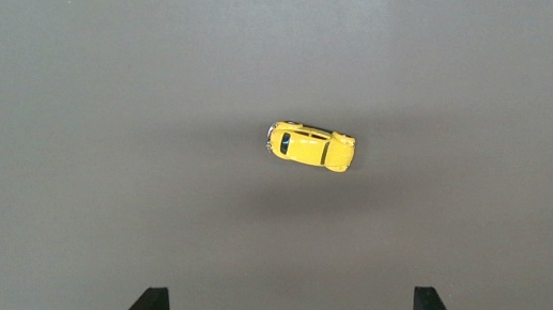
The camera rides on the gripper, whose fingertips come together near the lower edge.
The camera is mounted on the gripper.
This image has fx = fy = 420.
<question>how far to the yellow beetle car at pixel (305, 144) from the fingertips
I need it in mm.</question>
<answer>338</answer>
